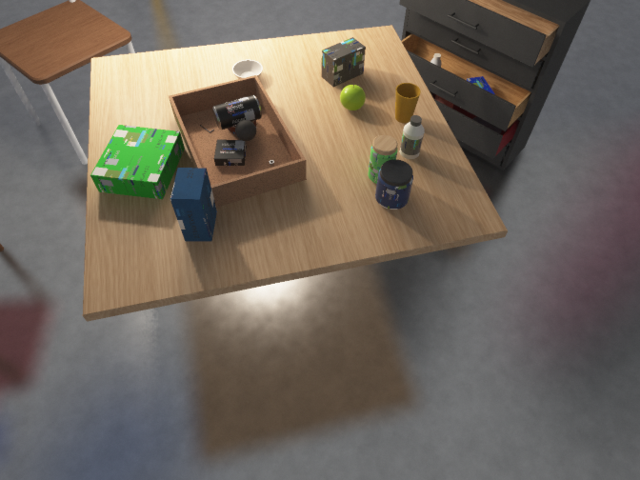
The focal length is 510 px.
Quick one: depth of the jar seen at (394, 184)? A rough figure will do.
1.2 m
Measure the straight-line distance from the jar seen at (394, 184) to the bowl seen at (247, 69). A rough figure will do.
0.7 m
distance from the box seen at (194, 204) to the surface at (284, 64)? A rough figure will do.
0.7 m
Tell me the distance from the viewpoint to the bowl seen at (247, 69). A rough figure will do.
1.6 m
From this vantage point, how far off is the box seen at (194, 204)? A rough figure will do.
1.1 m
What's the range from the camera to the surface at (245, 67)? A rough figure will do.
1.6 m
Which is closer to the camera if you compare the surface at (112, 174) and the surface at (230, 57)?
the surface at (112, 174)
